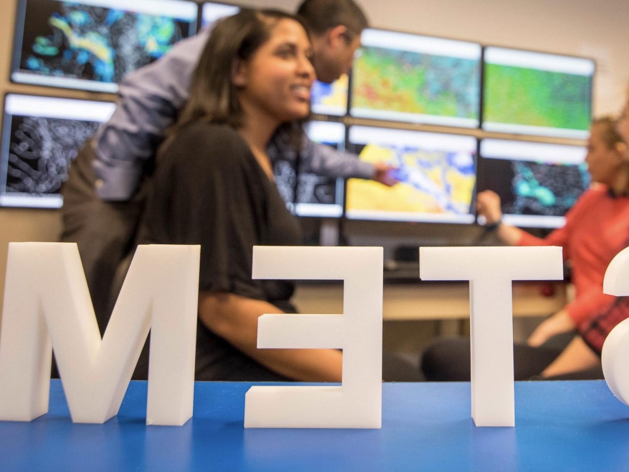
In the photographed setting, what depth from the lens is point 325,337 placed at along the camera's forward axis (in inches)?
23.4

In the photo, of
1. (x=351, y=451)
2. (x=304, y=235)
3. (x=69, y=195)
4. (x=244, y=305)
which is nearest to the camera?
(x=351, y=451)

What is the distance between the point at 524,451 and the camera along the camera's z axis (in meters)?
0.48

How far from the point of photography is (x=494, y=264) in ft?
1.92

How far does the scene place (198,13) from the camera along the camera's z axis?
245 centimetres

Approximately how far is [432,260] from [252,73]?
33.8 inches

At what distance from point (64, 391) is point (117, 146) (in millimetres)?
1189

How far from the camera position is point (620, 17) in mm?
2940

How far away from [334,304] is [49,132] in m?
1.41

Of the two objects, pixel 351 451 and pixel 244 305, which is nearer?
pixel 351 451

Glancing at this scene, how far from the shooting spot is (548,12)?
2.89 metres

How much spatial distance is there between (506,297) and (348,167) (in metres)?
1.88

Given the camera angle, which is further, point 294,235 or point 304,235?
point 304,235

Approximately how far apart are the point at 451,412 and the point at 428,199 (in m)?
2.08

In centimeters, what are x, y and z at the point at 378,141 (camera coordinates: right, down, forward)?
(33, -48, 261)

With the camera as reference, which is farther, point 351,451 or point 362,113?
point 362,113

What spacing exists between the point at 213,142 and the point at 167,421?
2.04 ft

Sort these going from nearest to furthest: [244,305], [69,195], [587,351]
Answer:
[244,305] → [587,351] → [69,195]

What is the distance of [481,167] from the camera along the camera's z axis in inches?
106

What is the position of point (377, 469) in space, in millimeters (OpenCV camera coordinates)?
(56, 205, 452)

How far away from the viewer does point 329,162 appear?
2404mm

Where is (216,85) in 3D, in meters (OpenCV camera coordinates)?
(-0.22, -0.35, 1.25)

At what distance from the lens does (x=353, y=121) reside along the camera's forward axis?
2591 mm
